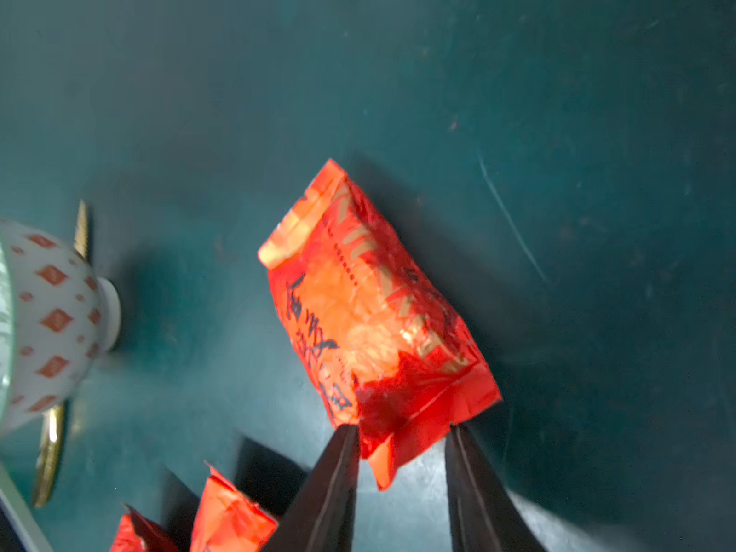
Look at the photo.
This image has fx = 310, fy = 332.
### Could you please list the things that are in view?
Shiny red packets, a white bowl or cup with reddish diamonds, a gold-coloured utensil-like object, and dark gripper fingers.

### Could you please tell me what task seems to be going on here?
The gripper seems to be about to pick up a small packet.

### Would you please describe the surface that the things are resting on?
They are on a dark green surface with a few scratches and marks.

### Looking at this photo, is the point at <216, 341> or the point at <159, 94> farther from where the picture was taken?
the point at <159, 94>

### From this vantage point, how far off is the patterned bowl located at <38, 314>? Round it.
around 0.17 meters

